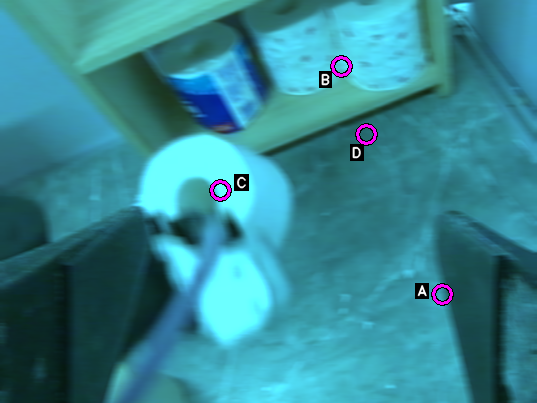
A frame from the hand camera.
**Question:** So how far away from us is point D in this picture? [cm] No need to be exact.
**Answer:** 68cm

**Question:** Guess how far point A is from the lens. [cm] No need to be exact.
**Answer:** 53cm

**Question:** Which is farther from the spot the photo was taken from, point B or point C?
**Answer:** point B

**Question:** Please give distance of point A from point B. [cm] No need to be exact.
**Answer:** 32cm

